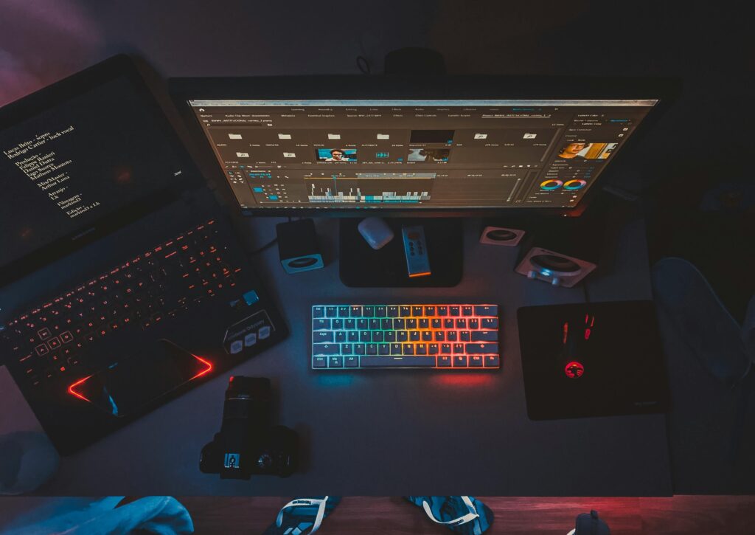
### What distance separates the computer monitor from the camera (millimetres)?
753 mm

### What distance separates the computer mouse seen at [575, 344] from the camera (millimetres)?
942 mm

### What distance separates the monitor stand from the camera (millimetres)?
1004 mm

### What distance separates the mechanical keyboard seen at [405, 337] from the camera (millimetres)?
952 mm

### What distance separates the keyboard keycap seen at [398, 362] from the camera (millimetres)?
938 mm

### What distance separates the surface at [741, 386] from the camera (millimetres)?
935 mm

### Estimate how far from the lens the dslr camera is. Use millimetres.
868 mm

